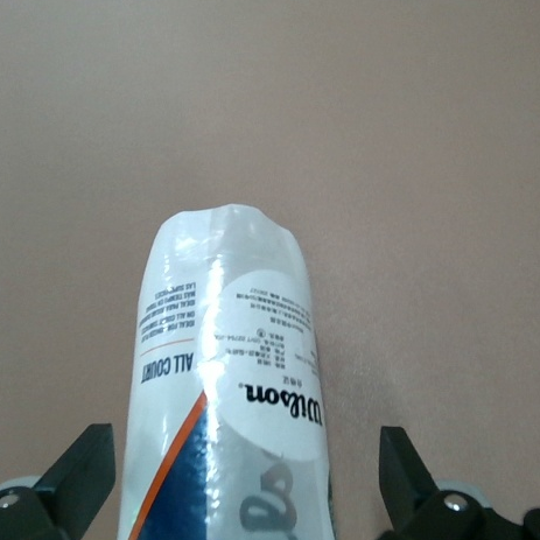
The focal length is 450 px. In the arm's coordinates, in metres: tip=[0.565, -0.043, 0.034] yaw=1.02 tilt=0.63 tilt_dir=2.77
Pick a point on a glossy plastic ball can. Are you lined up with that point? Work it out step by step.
Glossy plastic ball can: pixel (231, 394)
Where the gripper would land if it went straight down: (247, 452)
Offset right in the image ~ 0.003 m
Offset up in the image ~ 0.010 m
Image right, in the arm's axes = (cos(yaw), sin(yaw)) = (cos(1.02), sin(1.02)) = (0.523, 0.852)
Image up, in the arm's axes = (-sin(yaw), cos(yaw)) = (-0.852, 0.523)
Move = offset right * image right + offset up * image up = 0.003 * (0.523, 0.852) + 0.010 * (-0.852, 0.523) = (-0.007, 0.008) m
Goal = tip + move = (0.565, -0.043) + (-0.007, 0.008) = (0.558, -0.035) m
Length of the move = sqrt((-0.007)**2 + 0.008**2) = 0.011 m
Lined up (within 0.02 m)? 0.011 < 0.02, so yes
